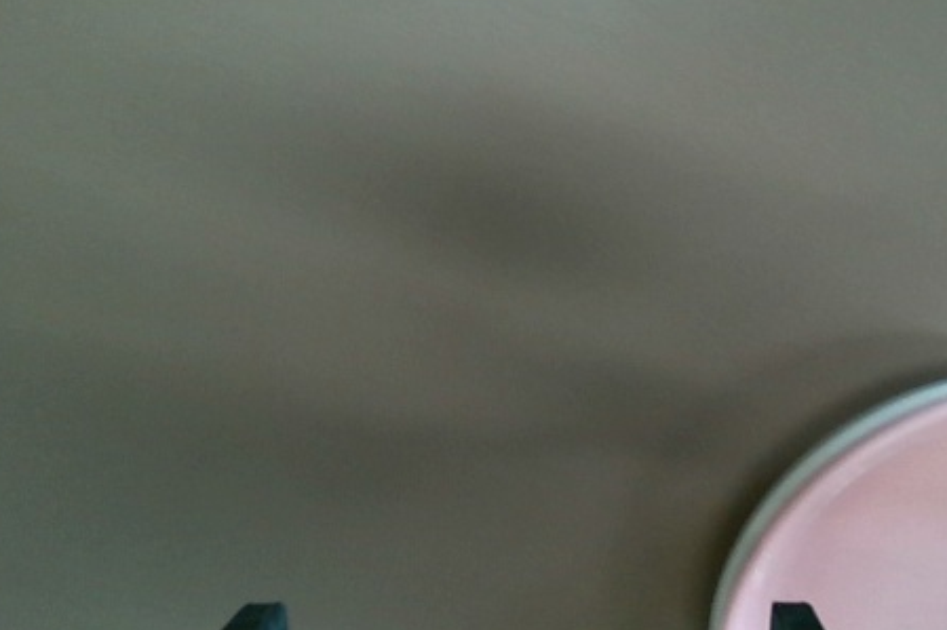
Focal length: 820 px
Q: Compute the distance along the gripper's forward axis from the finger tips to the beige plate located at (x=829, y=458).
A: Around 11.4 cm forward.
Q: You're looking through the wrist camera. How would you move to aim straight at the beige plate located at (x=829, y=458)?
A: Needs 9.4 cm right and 0.3 cm up to point at the beige plate located at (x=829, y=458).
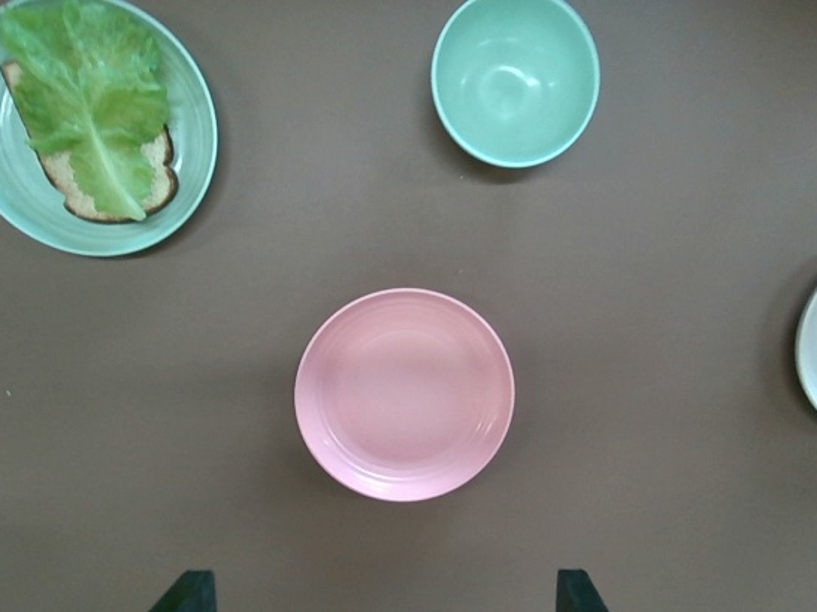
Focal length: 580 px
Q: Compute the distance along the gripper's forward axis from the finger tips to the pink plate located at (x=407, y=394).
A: Around 38.4 cm forward.
